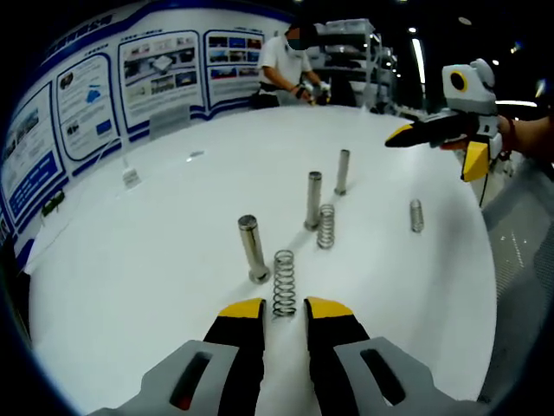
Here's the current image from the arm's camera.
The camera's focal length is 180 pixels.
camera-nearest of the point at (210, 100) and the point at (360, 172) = the point at (360, 172)
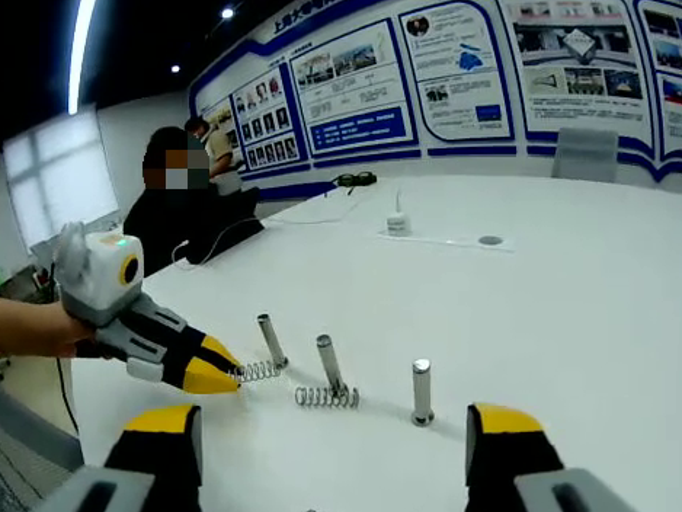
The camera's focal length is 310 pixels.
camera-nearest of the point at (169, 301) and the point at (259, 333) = the point at (259, 333)
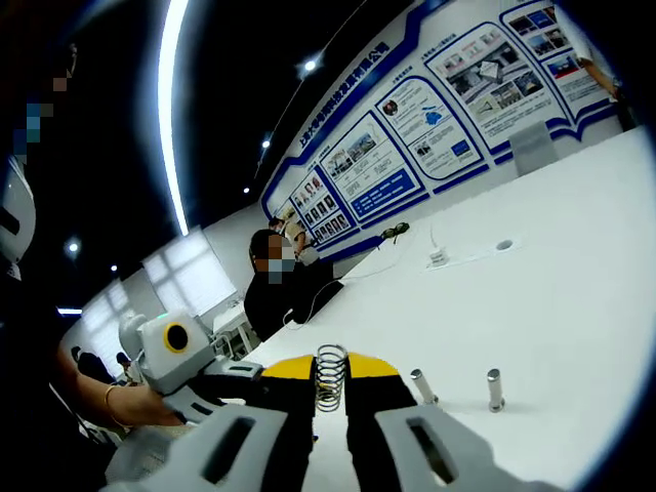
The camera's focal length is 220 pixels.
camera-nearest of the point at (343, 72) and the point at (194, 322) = the point at (194, 322)
